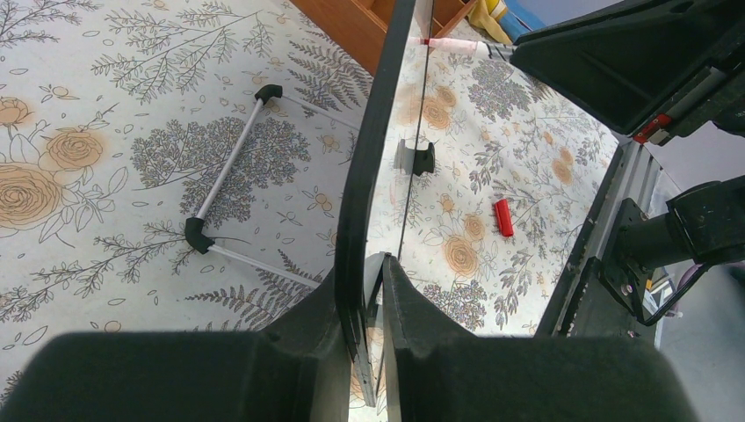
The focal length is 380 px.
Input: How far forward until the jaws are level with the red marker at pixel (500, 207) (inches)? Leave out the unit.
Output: 7.4
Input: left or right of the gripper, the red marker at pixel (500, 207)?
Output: right
